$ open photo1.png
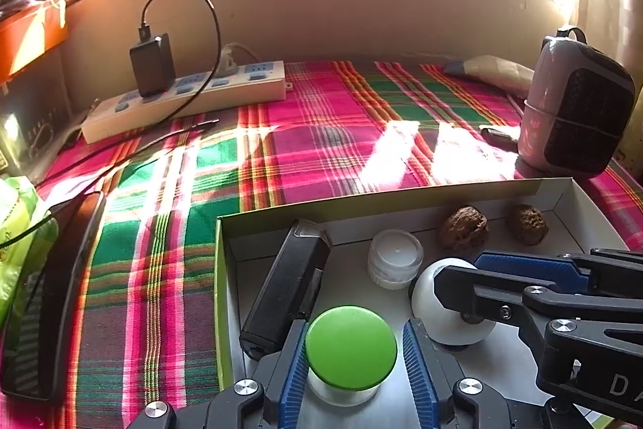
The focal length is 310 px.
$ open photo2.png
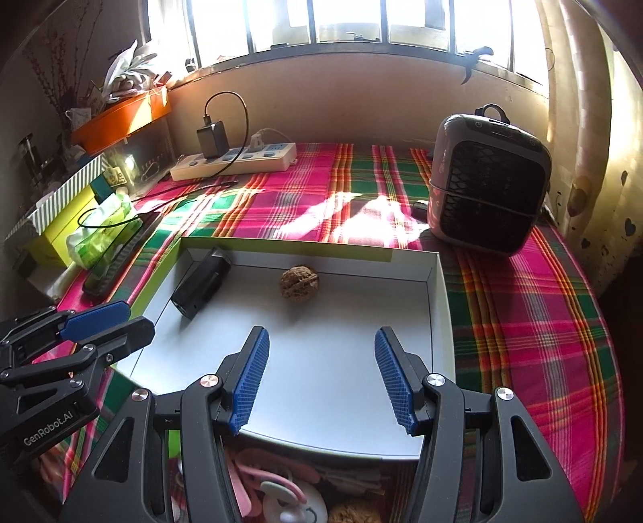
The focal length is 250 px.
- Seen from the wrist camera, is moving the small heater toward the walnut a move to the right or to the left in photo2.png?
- left
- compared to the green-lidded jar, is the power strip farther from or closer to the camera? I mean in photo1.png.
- farther
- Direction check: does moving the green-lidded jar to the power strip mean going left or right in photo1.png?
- left
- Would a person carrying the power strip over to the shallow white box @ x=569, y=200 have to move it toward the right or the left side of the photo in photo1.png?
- right
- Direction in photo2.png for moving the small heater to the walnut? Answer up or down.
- down
